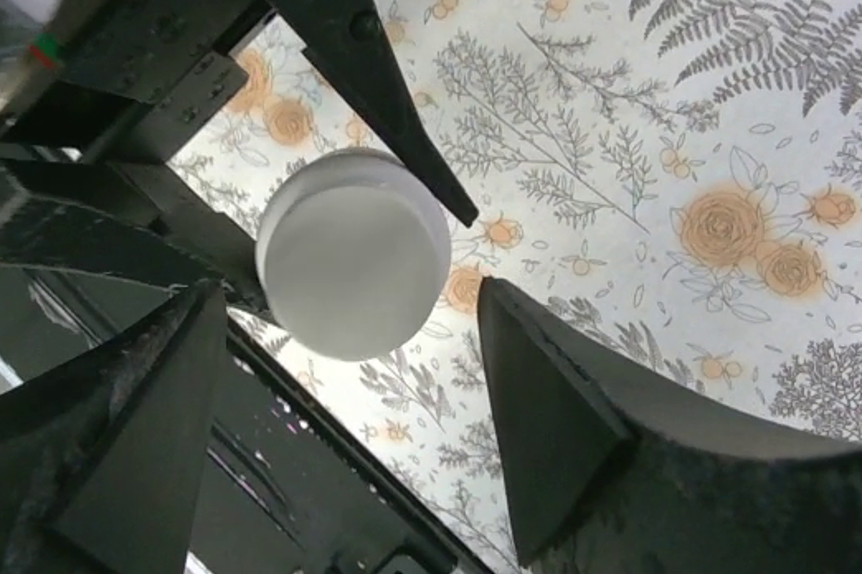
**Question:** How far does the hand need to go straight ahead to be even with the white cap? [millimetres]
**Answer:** 13

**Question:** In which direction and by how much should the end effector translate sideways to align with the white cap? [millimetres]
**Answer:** right 1

